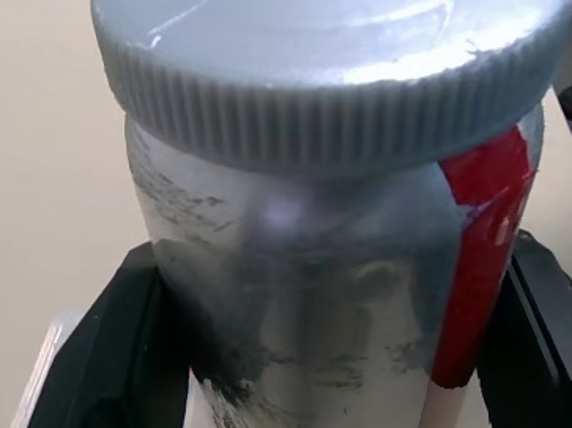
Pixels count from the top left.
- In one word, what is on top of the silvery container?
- lid
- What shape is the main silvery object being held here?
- roughly cylindrical
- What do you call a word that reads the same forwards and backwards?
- a palindrome
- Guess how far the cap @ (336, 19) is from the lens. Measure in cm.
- 7.4 cm
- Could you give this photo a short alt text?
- A scuffed silver container with a ridged grey lid and a red strip sits between two black gripper fingers.
